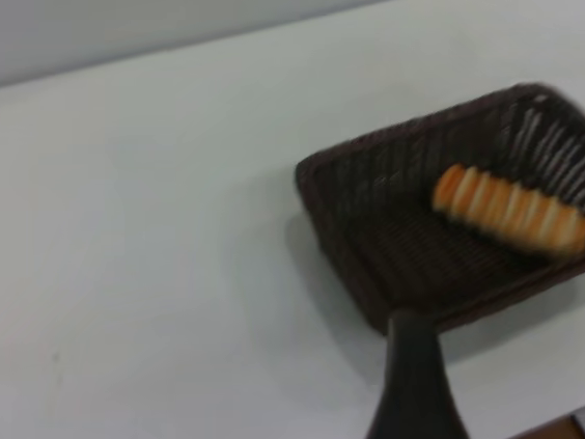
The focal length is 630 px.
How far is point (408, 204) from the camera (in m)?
0.649
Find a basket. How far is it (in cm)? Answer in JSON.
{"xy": [397, 254], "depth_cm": 61.4}
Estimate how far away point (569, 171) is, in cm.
63.0
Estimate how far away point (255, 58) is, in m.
0.804
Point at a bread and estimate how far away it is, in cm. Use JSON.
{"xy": [526, 218], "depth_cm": 58.0}
